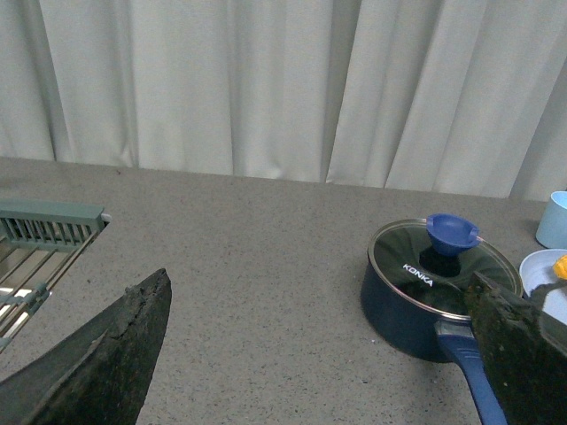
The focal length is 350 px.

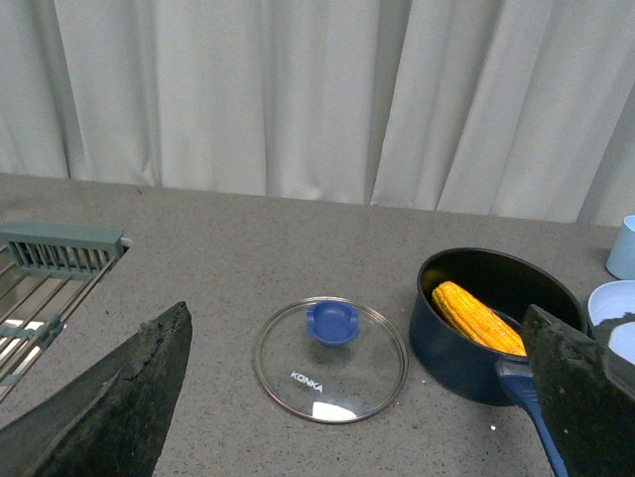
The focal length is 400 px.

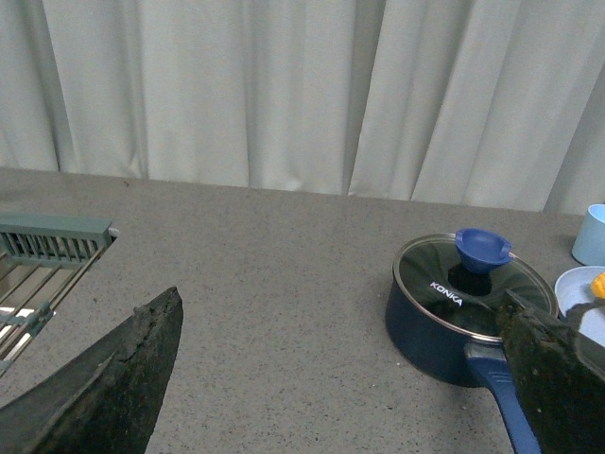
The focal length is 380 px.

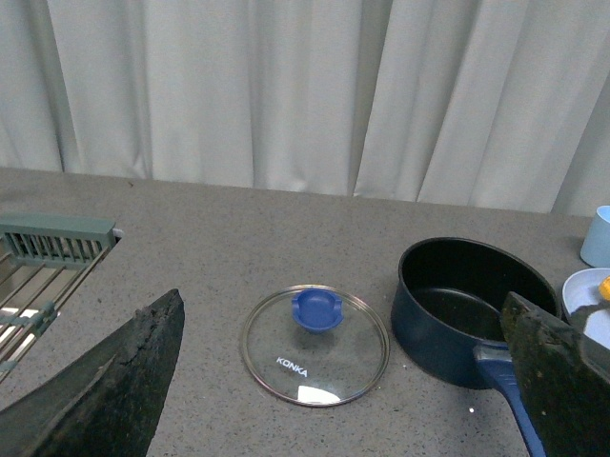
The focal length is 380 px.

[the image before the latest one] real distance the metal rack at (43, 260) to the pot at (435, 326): 62.7 cm
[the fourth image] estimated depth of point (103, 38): 61.7 cm
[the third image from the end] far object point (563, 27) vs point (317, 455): Point (563, 27)
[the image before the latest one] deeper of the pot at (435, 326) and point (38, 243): Point (38, 243)
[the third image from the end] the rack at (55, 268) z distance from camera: 64.2 cm
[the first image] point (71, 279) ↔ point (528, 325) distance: 53.3 cm
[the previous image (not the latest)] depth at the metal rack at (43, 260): 63.1 cm
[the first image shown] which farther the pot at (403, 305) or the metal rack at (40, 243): The metal rack
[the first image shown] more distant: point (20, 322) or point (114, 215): Point (114, 215)
